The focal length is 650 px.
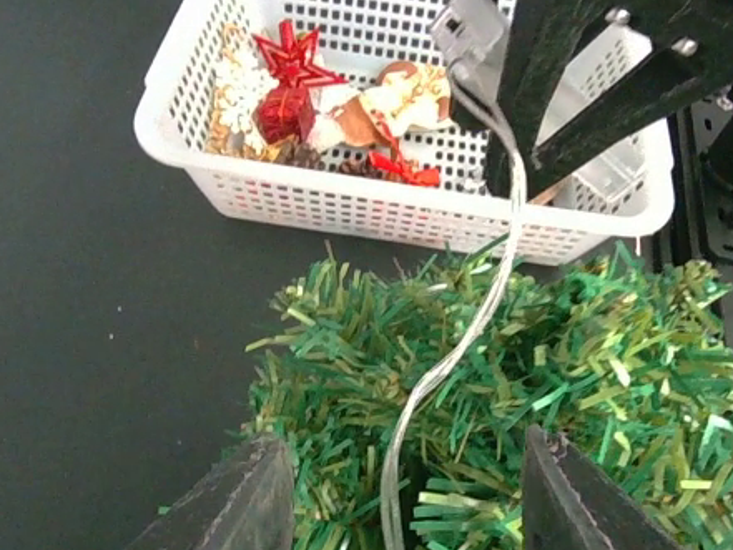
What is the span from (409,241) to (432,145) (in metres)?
0.109

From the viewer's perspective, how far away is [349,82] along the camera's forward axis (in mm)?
585

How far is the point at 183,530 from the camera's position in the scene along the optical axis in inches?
2.60

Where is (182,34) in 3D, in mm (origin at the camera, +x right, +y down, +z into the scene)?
(-128, -168, 454)

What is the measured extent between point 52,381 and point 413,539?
1.086ft

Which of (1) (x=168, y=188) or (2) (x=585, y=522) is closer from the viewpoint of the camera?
(2) (x=585, y=522)

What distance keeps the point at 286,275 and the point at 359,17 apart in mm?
248

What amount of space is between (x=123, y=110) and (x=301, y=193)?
22.1 centimetres

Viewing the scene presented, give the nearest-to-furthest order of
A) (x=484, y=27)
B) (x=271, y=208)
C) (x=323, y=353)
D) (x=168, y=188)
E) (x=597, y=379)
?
(x=597, y=379) → (x=484, y=27) → (x=323, y=353) → (x=271, y=208) → (x=168, y=188)

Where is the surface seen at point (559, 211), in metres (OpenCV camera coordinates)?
(0.118, -0.039, 0.392)

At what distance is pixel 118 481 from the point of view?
1.301ft

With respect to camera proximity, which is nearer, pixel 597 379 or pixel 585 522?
pixel 585 522

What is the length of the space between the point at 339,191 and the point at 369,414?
235 mm

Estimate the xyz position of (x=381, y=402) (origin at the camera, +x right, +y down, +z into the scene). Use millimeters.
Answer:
(4, 34, 174)

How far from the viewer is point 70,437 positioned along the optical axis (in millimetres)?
407

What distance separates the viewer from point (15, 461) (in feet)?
1.308

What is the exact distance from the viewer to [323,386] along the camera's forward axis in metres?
0.189

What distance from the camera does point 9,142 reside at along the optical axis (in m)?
0.524

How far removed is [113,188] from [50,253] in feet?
0.224

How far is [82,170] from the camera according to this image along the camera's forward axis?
0.515 meters

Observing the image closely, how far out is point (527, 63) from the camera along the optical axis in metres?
0.147

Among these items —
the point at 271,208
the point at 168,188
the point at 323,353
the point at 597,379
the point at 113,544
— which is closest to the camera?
the point at 597,379

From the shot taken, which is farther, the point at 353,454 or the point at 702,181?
the point at 702,181
